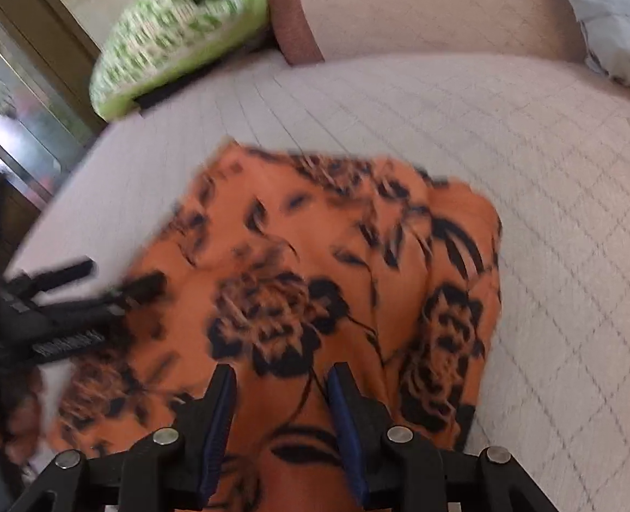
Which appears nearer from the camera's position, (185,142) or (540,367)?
(540,367)

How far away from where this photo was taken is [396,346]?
0.449 feet

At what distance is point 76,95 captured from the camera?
81.0cm

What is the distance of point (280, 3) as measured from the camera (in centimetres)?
40.4

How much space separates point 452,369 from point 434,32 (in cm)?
41.8

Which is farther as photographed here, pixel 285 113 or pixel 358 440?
pixel 285 113

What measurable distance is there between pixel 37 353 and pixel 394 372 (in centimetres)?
17.9

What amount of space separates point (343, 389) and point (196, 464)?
0.168ft

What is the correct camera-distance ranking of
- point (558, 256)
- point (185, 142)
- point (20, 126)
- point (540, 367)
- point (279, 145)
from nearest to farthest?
point (540, 367) → point (558, 256) → point (279, 145) → point (185, 142) → point (20, 126)

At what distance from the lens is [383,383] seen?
0.12 m

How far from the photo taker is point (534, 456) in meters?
0.11

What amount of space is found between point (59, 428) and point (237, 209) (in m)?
0.19

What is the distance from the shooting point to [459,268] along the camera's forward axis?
0.15 m

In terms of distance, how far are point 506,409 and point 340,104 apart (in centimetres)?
34.5

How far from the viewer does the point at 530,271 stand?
16.8 cm

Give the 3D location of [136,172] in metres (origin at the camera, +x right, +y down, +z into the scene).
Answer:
(-0.283, -0.139, 0.467)

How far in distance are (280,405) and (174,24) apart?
529 millimetres

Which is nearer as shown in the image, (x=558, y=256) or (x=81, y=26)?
(x=558, y=256)

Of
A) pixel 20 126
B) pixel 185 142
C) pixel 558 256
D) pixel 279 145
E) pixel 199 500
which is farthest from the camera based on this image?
pixel 20 126

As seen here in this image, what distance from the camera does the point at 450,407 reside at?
0.12 meters

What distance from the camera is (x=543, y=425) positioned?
0.12 meters

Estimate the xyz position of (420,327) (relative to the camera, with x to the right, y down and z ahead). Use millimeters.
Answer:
(49, 32, 144)

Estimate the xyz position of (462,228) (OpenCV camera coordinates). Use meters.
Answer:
(0.079, -0.015, 0.164)
